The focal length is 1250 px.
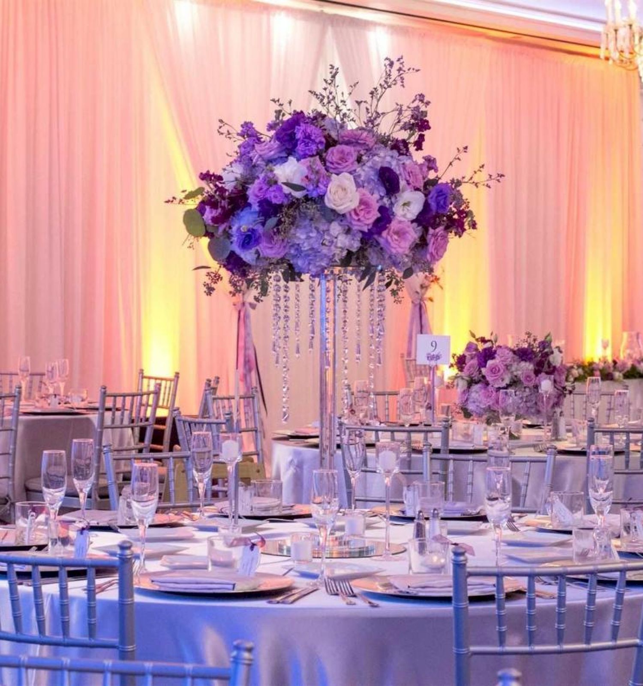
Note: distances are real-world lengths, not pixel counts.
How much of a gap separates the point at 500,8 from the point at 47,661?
10208mm

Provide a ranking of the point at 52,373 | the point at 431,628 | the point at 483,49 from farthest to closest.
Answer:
the point at 483,49
the point at 52,373
the point at 431,628

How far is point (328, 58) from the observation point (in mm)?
10508

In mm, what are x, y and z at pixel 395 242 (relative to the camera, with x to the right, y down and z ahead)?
(187, -254, 3148)

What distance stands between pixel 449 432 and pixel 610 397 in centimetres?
161

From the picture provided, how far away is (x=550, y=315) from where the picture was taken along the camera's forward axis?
472 inches

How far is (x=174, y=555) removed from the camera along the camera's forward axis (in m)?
2.76

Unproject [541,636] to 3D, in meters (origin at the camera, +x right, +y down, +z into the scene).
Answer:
(0.41, 0.55, 2.34)

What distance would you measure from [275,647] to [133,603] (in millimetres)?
303

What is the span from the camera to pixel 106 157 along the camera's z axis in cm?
921

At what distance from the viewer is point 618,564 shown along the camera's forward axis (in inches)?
79.0

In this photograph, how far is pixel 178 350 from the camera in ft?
31.8

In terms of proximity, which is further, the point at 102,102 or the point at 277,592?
the point at 102,102

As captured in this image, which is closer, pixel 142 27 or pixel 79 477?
pixel 79 477

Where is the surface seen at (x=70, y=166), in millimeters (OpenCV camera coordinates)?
(-1820, -1277, 9016)

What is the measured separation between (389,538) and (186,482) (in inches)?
85.9

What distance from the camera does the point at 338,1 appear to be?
10.2 meters

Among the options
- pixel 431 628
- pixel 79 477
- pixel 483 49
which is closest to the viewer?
pixel 431 628

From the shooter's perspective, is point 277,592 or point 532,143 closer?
point 277,592

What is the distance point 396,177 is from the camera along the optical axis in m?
3.19

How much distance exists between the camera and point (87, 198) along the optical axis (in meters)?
9.13

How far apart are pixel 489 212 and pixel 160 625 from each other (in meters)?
9.55

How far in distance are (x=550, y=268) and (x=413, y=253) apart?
8895 millimetres
